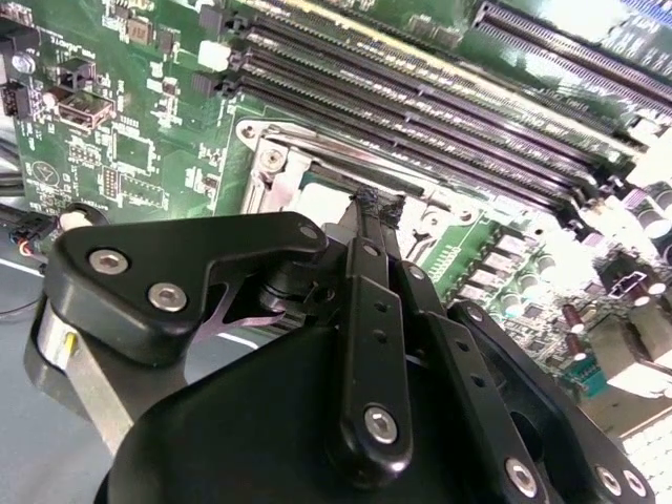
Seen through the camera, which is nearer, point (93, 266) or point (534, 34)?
point (93, 266)

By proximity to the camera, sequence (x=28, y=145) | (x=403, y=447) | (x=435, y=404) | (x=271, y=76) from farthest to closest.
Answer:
(x=28, y=145)
(x=271, y=76)
(x=435, y=404)
(x=403, y=447)

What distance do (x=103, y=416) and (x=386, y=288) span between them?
6.7 cm

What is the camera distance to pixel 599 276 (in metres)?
0.184

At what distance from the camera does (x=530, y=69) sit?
0.443ft

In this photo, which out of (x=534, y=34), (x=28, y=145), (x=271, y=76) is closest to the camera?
(x=534, y=34)

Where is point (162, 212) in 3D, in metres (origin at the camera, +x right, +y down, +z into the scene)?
(-0.080, -0.017, 0.193)

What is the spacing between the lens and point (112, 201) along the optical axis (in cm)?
19.3

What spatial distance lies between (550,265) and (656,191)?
4.6 centimetres

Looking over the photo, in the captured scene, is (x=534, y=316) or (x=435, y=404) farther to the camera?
(x=534, y=316)

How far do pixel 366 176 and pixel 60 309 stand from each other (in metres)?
0.117

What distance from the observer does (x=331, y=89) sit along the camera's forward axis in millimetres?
144

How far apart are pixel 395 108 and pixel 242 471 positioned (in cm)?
12.5

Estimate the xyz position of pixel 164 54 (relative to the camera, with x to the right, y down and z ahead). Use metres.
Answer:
(-0.061, -0.070, 0.147)

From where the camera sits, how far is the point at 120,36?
146 millimetres

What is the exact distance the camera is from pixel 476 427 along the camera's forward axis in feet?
0.230

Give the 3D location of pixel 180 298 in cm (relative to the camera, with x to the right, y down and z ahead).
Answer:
(-2.7, 0.9, 7.3)

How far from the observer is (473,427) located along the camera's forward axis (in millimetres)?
70

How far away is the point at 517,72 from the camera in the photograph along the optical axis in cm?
13.7

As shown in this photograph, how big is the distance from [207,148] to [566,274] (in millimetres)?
165

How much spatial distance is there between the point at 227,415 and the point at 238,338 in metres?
0.178

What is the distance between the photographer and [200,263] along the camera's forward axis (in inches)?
3.28

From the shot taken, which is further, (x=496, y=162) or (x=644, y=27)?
(x=496, y=162)
